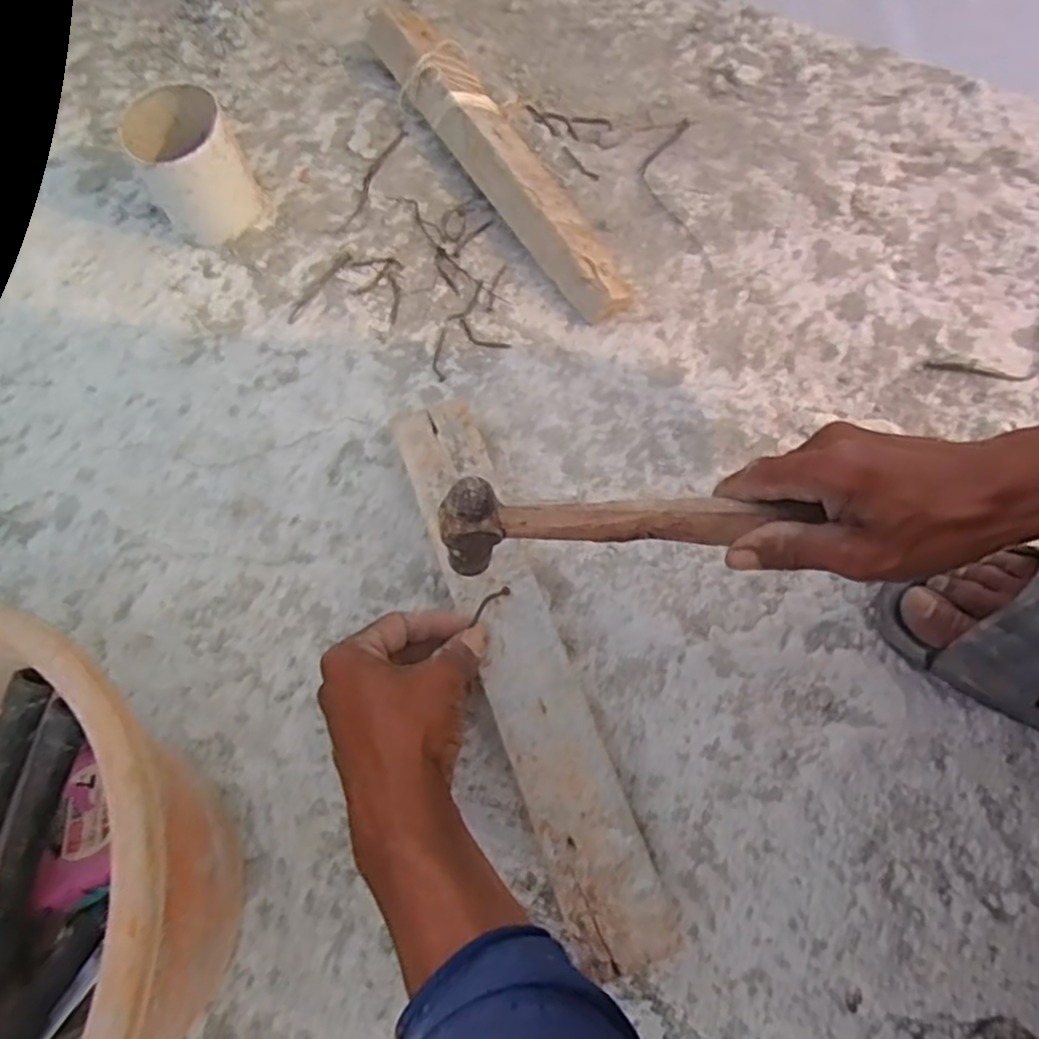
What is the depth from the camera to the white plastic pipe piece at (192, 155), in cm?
51.9
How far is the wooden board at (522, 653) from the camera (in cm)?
43.5
